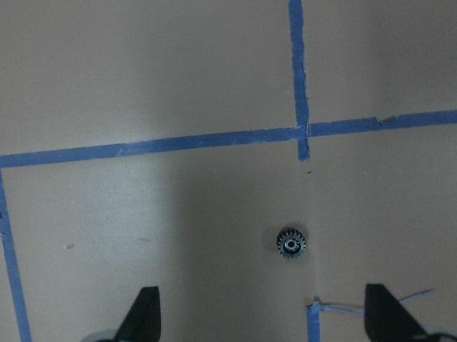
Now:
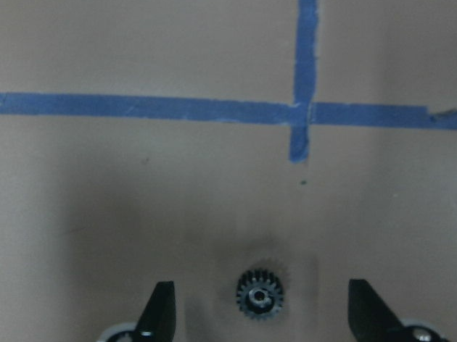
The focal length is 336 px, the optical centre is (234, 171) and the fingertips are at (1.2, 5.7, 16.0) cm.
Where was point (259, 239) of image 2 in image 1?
[286, 210]
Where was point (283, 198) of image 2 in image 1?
[298, 183]
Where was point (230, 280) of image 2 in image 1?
[272, 237]
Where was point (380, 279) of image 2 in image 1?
[362, 225]
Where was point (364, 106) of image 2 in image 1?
[339, 122]
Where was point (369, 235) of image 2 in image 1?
[352, 199]
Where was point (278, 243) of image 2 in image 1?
[298, 211]
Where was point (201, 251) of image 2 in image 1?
[252, 221]
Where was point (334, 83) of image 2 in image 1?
[320, 111]
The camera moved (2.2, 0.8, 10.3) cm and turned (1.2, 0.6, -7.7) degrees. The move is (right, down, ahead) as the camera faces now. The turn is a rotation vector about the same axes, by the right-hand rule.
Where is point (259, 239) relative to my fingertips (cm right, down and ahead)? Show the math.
Match in image 1: (286, 210)
Lens distortion: small, but there's too little parallax to triangulate reliably
Estimated depth ≈ 16.0 cm
Right of the camera = (x − centre x) × depth / focal length = (259 − 234) × 16.0 / 336 = 1.2 cm
Down from the camera = (y − centre y) × depth / focal length = (239 − 171) × 16.0 / 336 = 3.2 cm
Offset = (right, down, depth) − fingertips = (1.2, 3.2, 16.0) − (1.2, 5.7, 16.0) = (0.0, -2.5, 0.0) cm
Is that point where the fingertips would close? no
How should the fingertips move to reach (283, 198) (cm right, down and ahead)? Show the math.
Match in image 1: (298, 183)
Lens distortion: small
Corrected for the turn = (298, 183) rotated by (-1.2, -0.6, 7.7) degrees = (292, 198)
Shift in x = 292 − 283 = 9 px, too small to triangulate
Estimated depth ≈ 15.7 cm
Right of the camera = (x − centre x) × depth / focal length = (283 − 234) × 15.7 / 336 = 2.3 cm
Down from the camera = (y − centre y) × depth / focal length = (198 − 171) × 15.7 / 336 = 1.3 cm
Offset = (right, down, depth) − fingertips = (2.3, 1.3, 15.7) − (1.2, 5.7, 16.0) = (1.1, -4.4, -0.3) cm
Is that point where the fingertips would close? no
